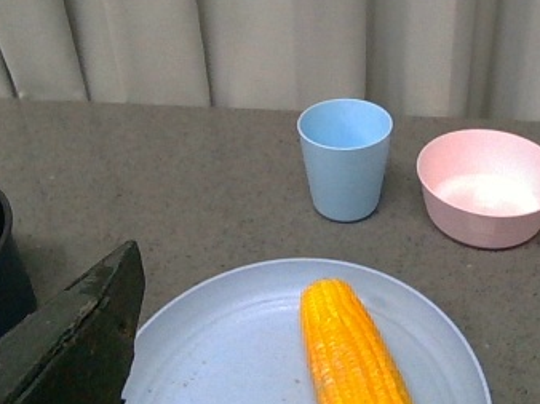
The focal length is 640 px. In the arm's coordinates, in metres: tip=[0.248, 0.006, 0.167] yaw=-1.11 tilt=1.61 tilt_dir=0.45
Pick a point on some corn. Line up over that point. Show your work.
Corn: at (363, 385)
Where the gripper would land: below the image
Error right in the image ~ 0.000 m
Error up in the image ~ 0.157 m
Image right, in the arm's axes = (cos(yaw), sin(yaw)) = (cos(-1.11), sin(-1.11)) = (0.445, -0.896)
Image up, in the arm's axes = (-sin(yaw), cos(yaw)) = (0.896, 0.445)
Move = error right * image right + error up * image up = 0.000 * (0.445, -0.896) + 0.157 * (0.896, 0.445) = (0.141, 0.070) m
Target = tip + move = (0.248, 0.006) + (0.141, 0.070) = (0.389, 0.076) m
Distance to move = sqrt(0.141**2 + 0.070**2) = 0.157 m
Lined up already (within 0.02 m)? 0.157 >= 0.02, so no
